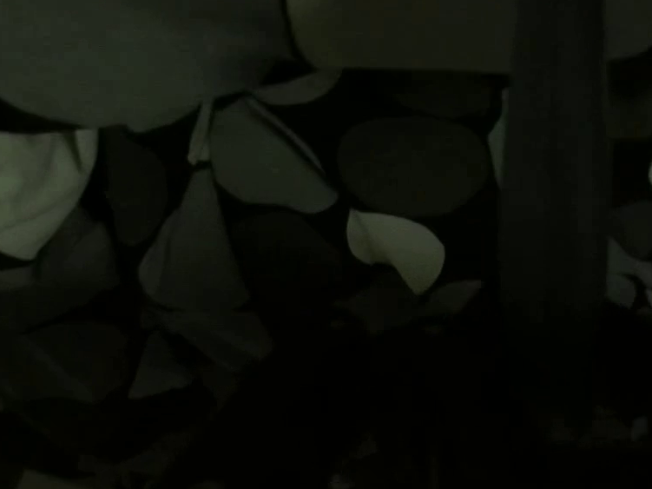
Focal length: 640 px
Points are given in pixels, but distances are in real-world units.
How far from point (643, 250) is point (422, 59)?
Around 22.3 cm.
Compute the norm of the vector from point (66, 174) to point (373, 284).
Looks like 21.7 cm.
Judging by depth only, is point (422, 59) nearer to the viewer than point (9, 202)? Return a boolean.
True
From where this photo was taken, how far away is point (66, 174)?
About 27.9 cm from the camera.
